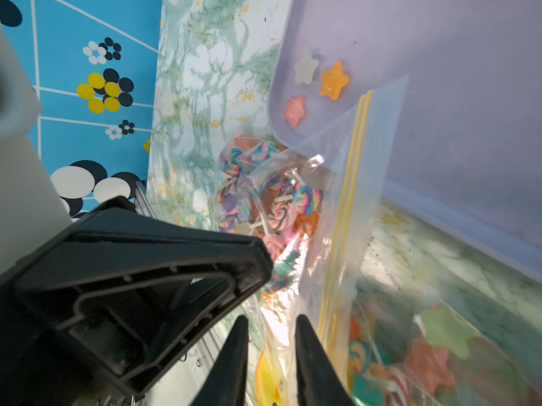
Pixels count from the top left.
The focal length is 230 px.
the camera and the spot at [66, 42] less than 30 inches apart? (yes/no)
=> yes
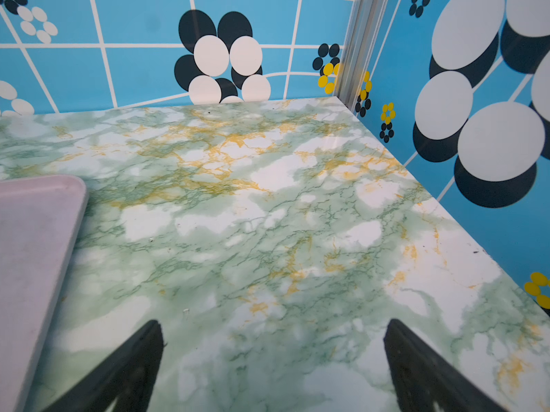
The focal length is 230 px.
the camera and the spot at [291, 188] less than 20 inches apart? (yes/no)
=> yes
